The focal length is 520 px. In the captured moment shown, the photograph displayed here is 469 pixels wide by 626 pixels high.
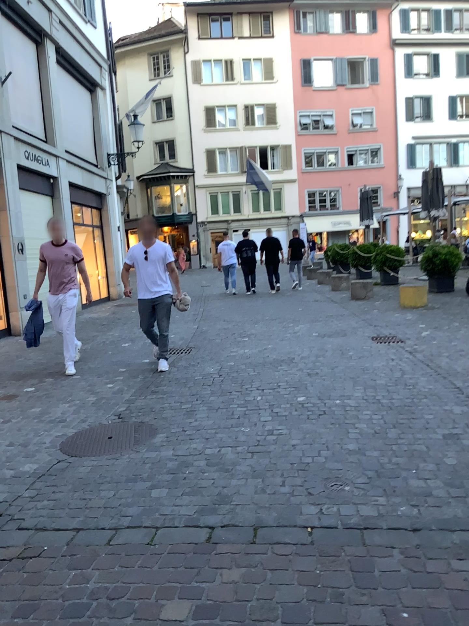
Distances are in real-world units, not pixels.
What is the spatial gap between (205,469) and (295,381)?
77.2 inches

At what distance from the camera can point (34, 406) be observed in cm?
473

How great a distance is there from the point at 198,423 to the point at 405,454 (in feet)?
5.21

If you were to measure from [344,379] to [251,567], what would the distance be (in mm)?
2938

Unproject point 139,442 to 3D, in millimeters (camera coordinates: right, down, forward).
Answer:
(-669, 968, 3695)

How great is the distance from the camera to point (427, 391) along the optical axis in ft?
14.3

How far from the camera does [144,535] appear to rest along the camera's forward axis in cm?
244

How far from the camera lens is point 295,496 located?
2.69 metres

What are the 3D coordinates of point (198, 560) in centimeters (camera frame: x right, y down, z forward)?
(-15, 107, 219)

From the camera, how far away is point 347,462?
120 inches

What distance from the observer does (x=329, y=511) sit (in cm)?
251

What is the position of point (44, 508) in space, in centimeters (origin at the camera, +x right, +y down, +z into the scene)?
(-103, 110, 282)

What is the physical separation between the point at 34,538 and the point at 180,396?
2.33 meters

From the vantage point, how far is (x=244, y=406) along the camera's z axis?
14.2ft

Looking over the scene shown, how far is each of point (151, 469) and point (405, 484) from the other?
1.48 metres

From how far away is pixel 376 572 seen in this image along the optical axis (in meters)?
2.02

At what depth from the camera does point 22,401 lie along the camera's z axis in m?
4.89
